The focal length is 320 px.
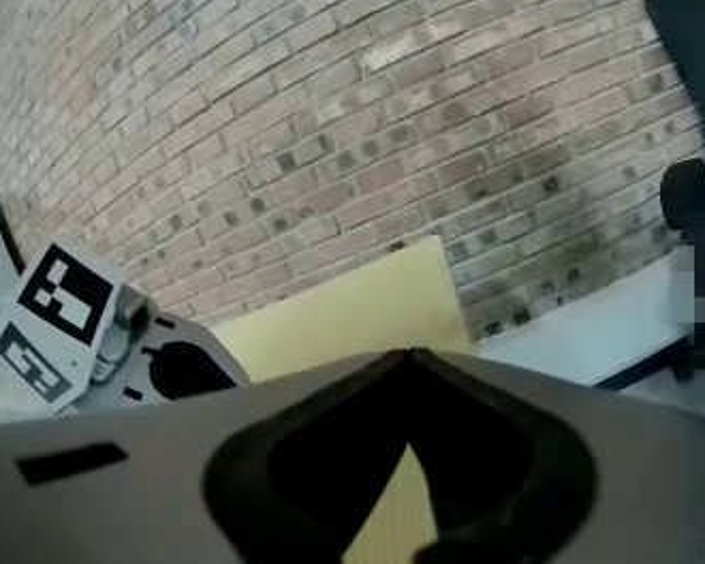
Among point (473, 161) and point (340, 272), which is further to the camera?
point (340, 272)

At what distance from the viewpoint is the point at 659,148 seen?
0.499 metres

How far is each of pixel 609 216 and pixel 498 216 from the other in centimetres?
28.6

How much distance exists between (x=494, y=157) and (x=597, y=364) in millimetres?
615

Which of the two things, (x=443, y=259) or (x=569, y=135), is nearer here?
(x=443, y=259)

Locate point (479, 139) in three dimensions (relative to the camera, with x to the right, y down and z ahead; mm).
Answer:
(268, -294, 593)

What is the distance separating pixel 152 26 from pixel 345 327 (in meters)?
0.881

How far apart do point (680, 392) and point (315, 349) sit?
98.9 cm

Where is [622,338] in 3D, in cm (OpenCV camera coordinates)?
(68.8, 19.4, 68.7)

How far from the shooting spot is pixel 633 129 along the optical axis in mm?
496

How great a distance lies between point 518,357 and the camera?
2.578 feet

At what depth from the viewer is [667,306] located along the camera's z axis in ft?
2.067

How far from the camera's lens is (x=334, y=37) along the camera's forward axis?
1.806 feet

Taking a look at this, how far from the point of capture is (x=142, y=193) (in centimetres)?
83.2

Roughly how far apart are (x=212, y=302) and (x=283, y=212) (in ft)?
1.229

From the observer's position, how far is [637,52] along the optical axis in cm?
40.8

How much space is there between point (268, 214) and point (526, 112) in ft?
2.129

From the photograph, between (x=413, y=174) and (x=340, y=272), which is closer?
(x=413, y=174)

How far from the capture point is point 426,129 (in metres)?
0.606

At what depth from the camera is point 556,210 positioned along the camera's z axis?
0.628m

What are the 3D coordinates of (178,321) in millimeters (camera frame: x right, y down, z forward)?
(-145, 38, 269)
